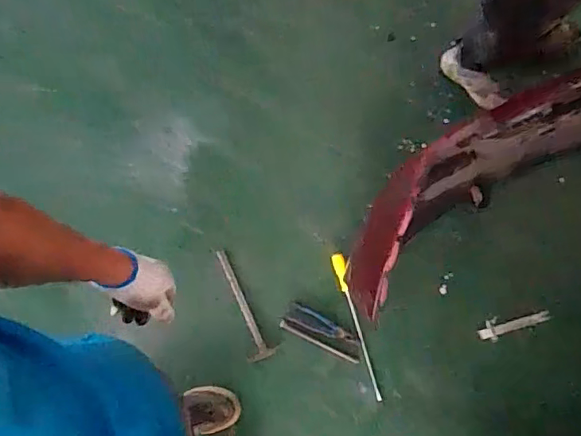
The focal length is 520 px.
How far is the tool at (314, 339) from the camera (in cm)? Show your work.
Edge pixels: (280, 322), (358, 362)
Actual size across the line of sight ~ 23.5 cm
Size in the image = sqrt((358 - 280)**2 + (362 - 322)**2) = 88 px
Depth = focal length * actual size / size in the image = 520 * 23.5 / 88 = 138.9 cm
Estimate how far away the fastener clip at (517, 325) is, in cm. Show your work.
Edge pixels: (479, 338), (548, 310)
Actual size across the line of sight ~ 20.3 cm
Size in the image = sqrt((548 - 479)**2 + (338 - 310)**2) = 74 px
Depth = focal length * actual size / size in the image = 520 * 20.3 / 74 = 142.6 cm
